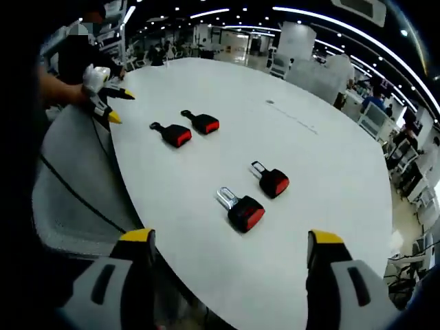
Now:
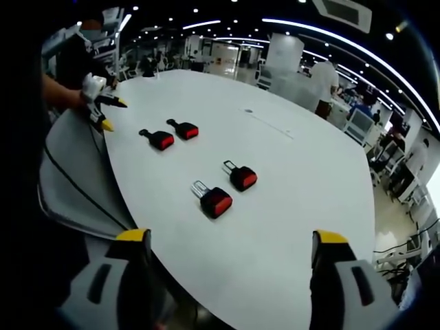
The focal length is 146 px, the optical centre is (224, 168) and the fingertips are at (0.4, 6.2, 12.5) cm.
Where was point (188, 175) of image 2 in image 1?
[211, 179]
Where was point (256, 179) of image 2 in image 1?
[288, 183]
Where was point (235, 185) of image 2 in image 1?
[265, 191]
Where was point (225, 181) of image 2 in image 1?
[253, 186]
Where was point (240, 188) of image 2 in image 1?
[271, 195]
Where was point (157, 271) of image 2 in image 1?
[169, 278]
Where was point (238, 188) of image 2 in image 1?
[269, 194]
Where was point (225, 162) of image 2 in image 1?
[253, 163]
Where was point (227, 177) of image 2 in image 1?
[255, 181]
